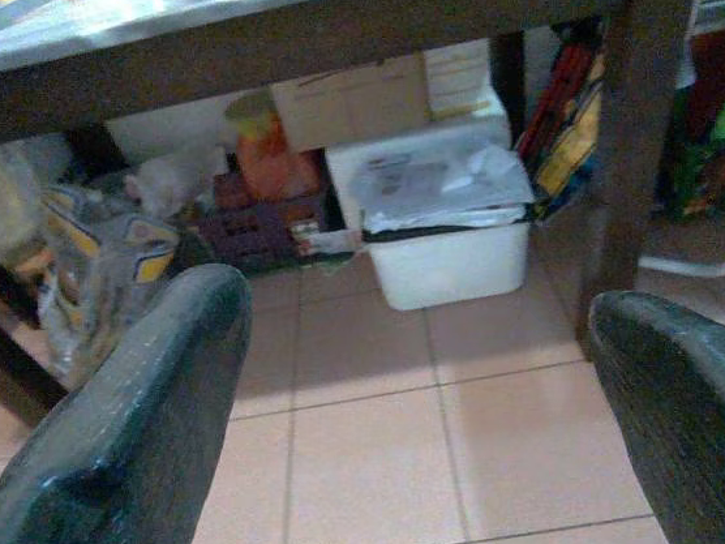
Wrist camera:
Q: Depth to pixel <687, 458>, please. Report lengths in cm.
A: 7.1
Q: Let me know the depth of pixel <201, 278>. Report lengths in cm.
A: 9.1
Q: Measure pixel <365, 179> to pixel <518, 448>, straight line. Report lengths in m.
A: 0.571
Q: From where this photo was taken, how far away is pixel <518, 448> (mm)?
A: 867
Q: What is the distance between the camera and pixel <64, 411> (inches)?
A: 2.5
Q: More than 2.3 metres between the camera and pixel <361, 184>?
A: No.
